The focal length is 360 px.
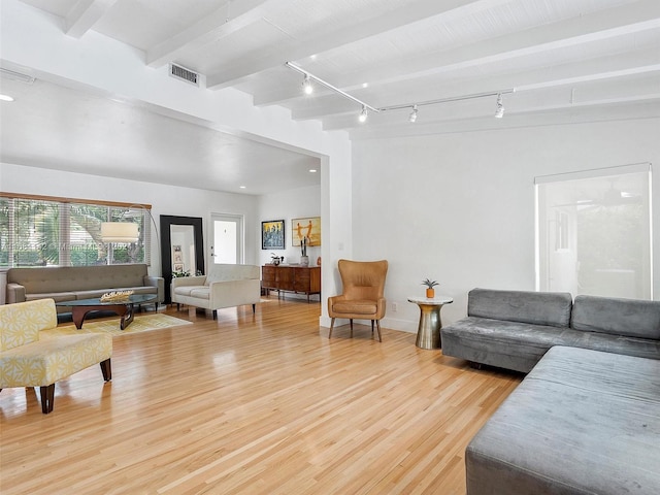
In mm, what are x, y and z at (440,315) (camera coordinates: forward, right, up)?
(4555, 1406, -857)

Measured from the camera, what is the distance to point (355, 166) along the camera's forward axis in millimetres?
5367

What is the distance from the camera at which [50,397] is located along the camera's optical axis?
2.58 metres

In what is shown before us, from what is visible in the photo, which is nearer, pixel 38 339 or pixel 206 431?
pixel 206 431

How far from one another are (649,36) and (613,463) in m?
2.96

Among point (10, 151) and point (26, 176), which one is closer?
point (10, 151)

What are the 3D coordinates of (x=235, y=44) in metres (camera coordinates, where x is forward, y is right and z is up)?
(2.86, -0.75, 1.61)

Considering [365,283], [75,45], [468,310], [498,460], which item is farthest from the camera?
[365,283]

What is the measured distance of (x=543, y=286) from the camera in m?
3.89

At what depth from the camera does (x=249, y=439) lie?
2.16m

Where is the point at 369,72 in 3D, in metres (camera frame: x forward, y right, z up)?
(3.27, 0.36, 1.59)

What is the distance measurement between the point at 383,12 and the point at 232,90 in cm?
183

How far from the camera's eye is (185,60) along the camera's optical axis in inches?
122

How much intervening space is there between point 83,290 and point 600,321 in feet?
24.3

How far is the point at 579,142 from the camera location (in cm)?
368

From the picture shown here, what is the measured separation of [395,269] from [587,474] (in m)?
3.81

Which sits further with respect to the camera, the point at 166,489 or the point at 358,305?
the point at 358,305

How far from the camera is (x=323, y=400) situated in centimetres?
271

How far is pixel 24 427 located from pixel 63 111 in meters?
3.01

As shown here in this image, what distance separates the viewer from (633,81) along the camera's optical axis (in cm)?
311

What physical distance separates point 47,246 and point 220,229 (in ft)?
11.3

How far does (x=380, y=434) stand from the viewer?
2.20 metres

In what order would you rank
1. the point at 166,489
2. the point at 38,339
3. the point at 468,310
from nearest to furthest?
the point at 166,489, the point at 38,339, the point at 468,310
